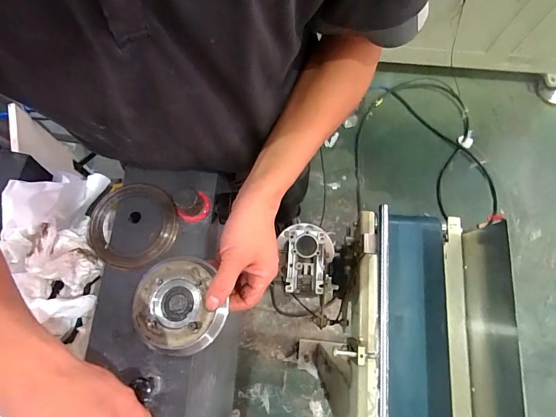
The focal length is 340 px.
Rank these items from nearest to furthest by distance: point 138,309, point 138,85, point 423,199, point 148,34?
point 148,34, point 138,85, point 138,309, point 423,199

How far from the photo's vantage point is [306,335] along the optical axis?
4.029 feet

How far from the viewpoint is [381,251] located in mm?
525

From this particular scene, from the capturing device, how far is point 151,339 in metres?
0.338

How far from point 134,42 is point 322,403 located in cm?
122.6

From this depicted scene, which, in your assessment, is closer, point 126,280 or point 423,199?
point 126,280

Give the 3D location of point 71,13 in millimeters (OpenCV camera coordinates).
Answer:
(-128, -121, 209)

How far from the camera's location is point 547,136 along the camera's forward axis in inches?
58.29

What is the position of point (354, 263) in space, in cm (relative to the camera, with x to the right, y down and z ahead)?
(13.5, 9.7, 59.3)

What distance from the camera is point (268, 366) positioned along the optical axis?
120.0 cm

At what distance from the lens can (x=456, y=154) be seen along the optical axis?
1.419 m

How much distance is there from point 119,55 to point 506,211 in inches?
59.59

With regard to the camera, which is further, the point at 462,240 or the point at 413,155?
the point at 413,155

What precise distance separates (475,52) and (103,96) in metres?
1.455

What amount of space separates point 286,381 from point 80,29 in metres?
1.210

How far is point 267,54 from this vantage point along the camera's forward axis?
0.921 feet

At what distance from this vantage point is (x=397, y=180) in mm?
1370

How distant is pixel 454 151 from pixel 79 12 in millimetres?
1497

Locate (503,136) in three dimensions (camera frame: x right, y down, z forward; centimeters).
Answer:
(99.5, -31.7, 148.3)

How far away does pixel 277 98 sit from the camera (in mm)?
356

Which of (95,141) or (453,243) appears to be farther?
(453,243)

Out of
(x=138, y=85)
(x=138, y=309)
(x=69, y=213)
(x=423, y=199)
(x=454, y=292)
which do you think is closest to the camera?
(x=138, y=85)

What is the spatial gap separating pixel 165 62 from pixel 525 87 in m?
1.768
